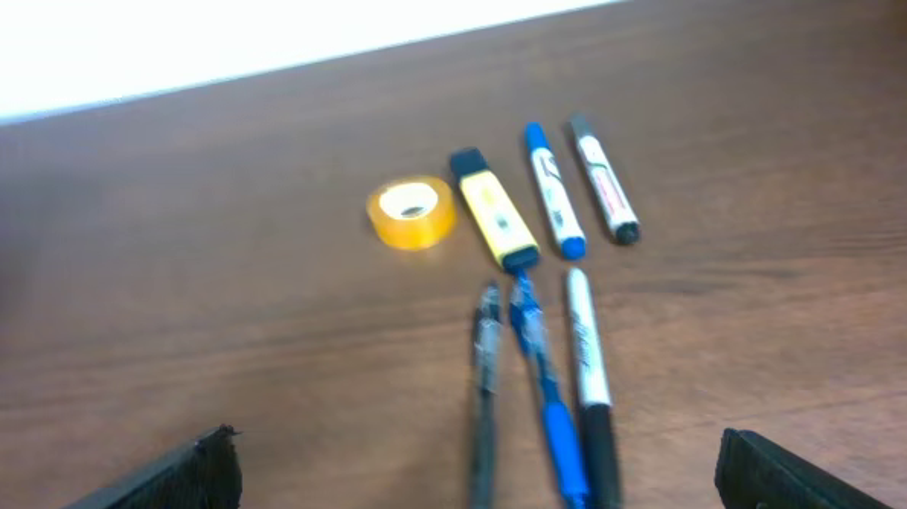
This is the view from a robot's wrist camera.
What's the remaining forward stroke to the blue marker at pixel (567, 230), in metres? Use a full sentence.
The fingertips would draw level with the blue marker at pixel (567, 230) after a forward move of 0.207 metres.
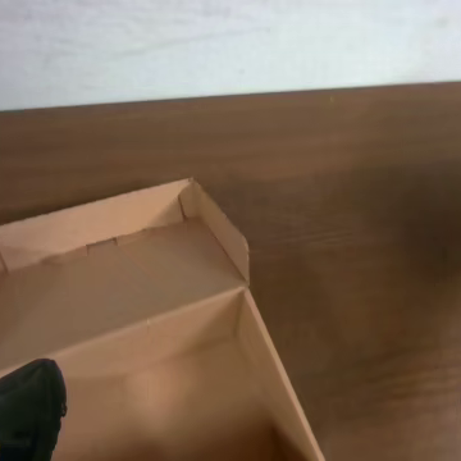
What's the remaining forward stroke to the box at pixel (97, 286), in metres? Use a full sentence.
The fingertips would draw level with the box at pixel (97, 286) after a forward move of 0.212 metres.
